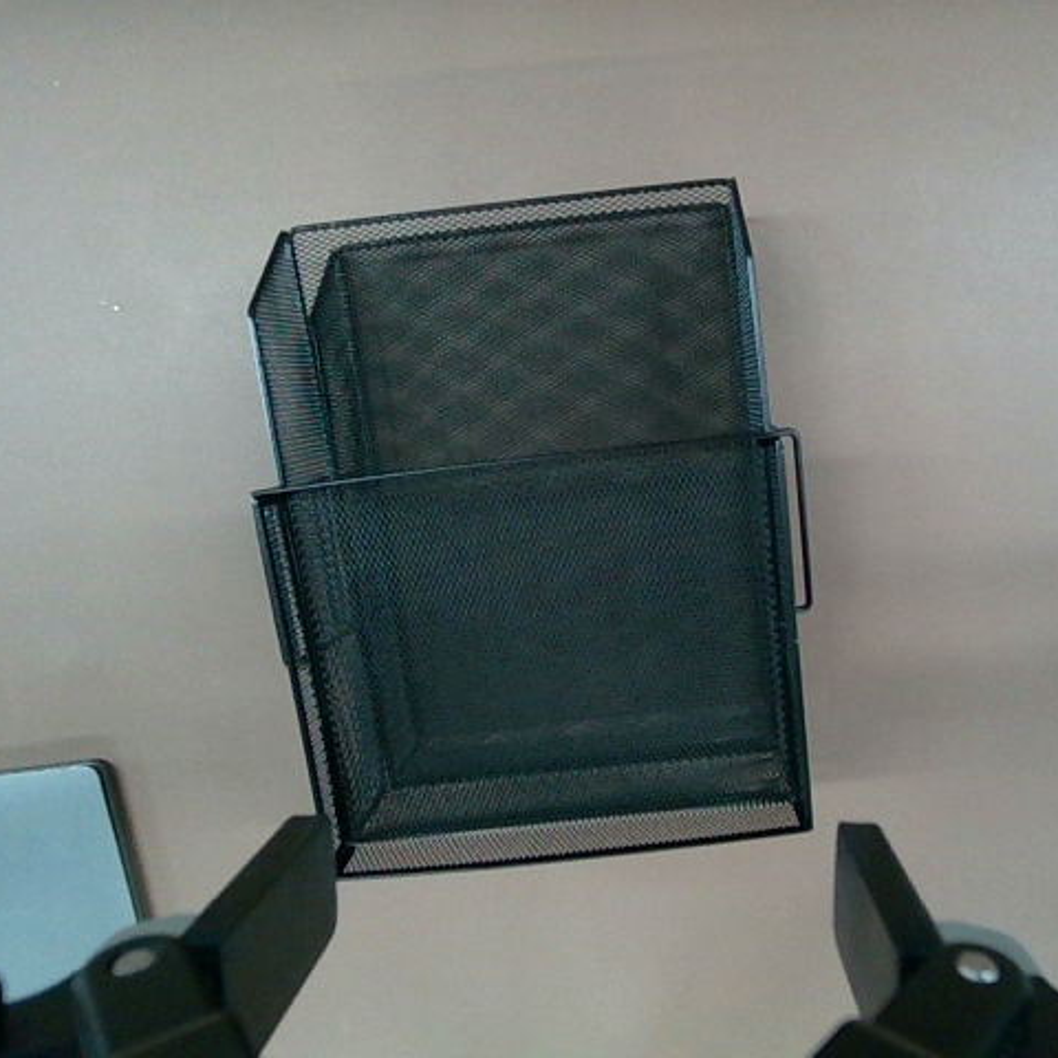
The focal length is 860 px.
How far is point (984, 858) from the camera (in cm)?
58.9
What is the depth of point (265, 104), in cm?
51.0
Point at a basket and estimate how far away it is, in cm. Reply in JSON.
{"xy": [523, 527], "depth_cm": 54.8}
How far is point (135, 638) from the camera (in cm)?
56.5
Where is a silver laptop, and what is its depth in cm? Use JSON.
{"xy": [34, 865], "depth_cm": 58.6}
